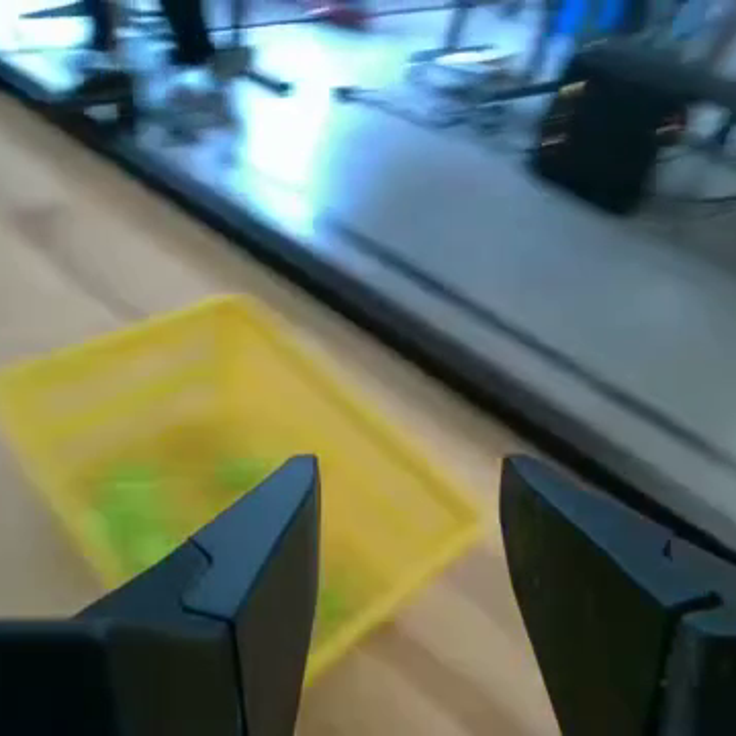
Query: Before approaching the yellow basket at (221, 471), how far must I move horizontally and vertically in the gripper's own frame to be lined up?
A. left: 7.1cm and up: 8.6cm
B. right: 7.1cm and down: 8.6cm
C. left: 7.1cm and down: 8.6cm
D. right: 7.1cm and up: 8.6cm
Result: C.
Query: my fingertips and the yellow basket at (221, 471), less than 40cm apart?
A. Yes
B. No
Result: A.
